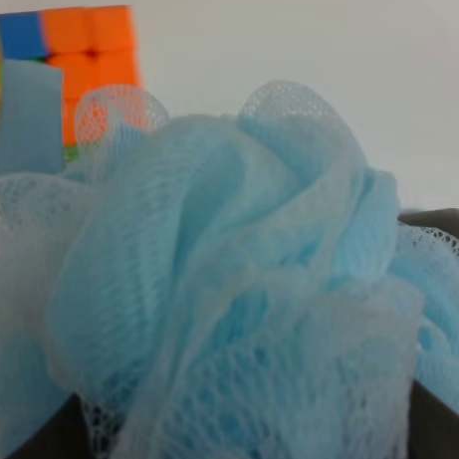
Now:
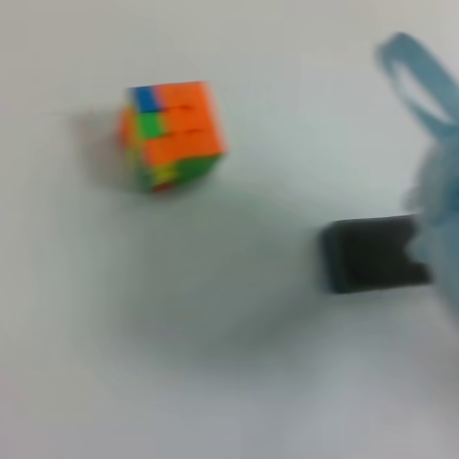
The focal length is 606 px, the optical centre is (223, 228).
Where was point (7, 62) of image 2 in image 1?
out of view
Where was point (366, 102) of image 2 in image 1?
[335, 30]
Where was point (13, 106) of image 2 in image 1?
out of view
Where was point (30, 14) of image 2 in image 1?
out of view
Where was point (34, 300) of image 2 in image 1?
out of view
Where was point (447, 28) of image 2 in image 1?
out of view
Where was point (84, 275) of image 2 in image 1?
out of view
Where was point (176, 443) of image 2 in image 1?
out of view
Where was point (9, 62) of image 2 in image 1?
out of view
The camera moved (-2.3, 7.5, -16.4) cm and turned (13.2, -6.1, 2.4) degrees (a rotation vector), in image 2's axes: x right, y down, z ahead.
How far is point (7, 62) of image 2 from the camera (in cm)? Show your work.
In image 1: out of view, so can't triangulate
Depth by eye ≈ 45.3 cm
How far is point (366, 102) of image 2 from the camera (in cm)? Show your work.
In image 1: (335, 30)
Lens distortion: small
Corrected for the turn = (335, 30) rotated by (-13.2, 6.1, -2.4) degrees = (391, 168)
Disparity in y = 168 − 102 = 66 px
Pixels from centre = 168 − 228 = -60 px
Depth = (focal length × move down − pixels from centre × move ahead) / disparity = (606 × 7.5 − (-60) × (-16.4)) / 66 = (4545 − 984) / 66 = 3561 / 66 = 54.0 cm
